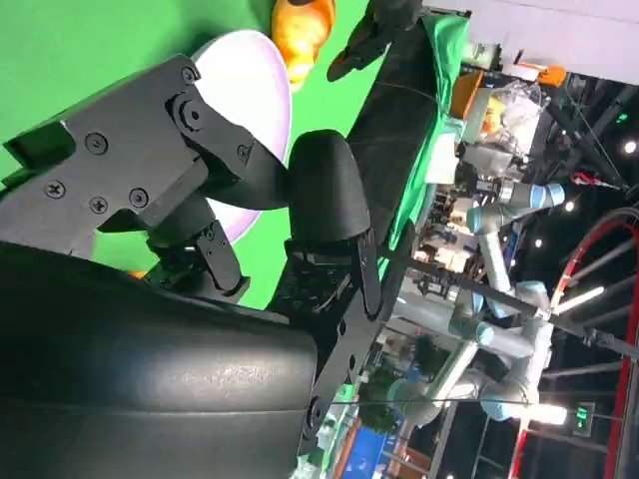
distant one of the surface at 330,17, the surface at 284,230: surface at 284,230
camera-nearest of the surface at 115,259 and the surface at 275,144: surface at 115,259
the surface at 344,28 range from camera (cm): 51.1
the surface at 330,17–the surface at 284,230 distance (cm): 28.3
